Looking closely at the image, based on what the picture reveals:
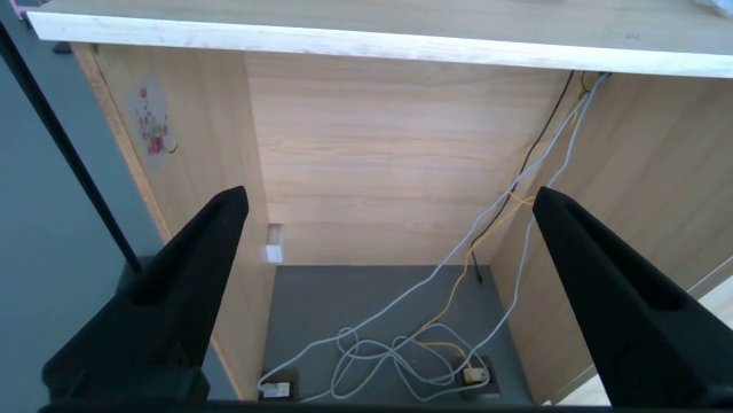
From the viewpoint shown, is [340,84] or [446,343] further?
[446,343]

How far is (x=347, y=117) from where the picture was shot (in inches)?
34.67

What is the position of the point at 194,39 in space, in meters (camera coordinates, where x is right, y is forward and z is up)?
(-0.111, 0.246, 0.113)

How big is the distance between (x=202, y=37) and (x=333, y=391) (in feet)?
3.266

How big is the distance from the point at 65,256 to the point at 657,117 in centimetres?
167.9

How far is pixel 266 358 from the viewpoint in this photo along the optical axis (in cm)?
107.9

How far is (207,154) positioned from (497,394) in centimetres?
99.7

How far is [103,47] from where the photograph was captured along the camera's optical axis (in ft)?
0.904

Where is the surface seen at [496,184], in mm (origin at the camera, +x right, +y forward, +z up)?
(368, 1070, 84)

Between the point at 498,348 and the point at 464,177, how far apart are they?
0.537 meters

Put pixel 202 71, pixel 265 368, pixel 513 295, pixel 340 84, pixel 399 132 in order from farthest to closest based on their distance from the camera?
pixel 513 295 > pixel 265 368 > pixel 399 132 > pixel 340 84 > pixel 202 71

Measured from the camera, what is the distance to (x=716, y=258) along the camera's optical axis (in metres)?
0.586

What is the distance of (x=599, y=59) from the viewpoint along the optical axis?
0.269 m

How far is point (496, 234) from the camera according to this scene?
4.004ft

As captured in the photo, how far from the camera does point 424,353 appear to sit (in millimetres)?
1121

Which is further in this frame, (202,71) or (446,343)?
(446,343)

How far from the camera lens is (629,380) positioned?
8.4cm

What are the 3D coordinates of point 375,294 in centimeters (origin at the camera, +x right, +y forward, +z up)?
(3.2, 122.9, -25.7)

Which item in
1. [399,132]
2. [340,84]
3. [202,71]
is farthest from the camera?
[399,132]

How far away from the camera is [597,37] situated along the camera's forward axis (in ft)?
0.918

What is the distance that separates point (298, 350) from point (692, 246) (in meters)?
0.934

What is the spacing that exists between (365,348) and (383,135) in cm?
61.2

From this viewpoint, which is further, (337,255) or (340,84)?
(337,255)
